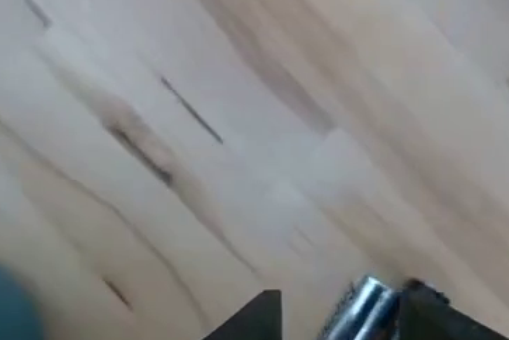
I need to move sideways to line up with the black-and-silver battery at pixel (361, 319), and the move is 0.8 cm right.
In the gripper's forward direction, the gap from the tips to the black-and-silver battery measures 1.9 cm.
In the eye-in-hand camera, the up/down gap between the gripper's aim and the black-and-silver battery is 1.4 cm down.
